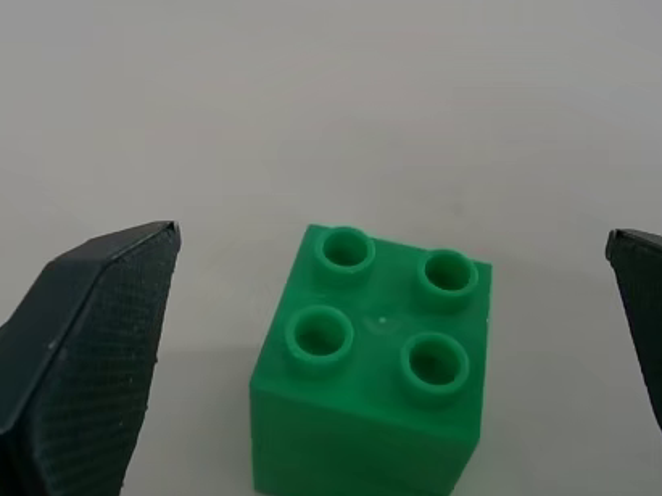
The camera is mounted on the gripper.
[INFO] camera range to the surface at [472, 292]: 0.112 meters
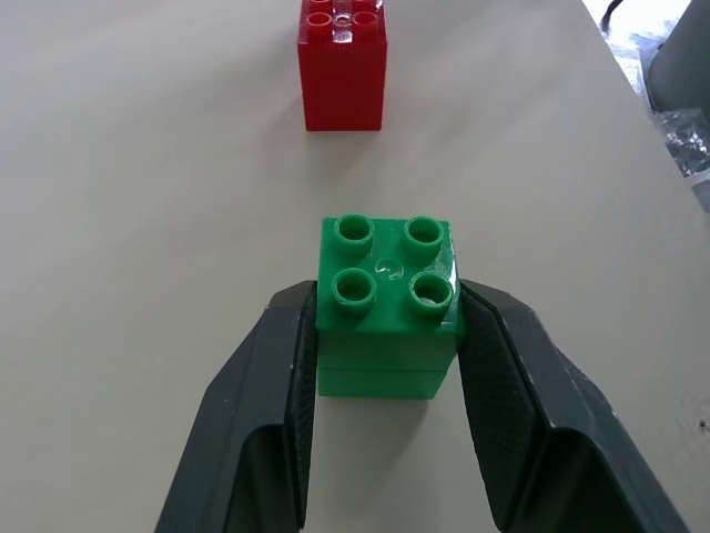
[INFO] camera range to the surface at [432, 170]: 0.185 meters
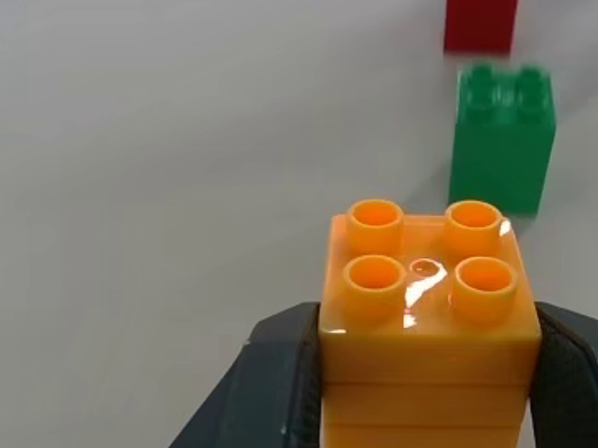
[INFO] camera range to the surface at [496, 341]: 0.088 meters
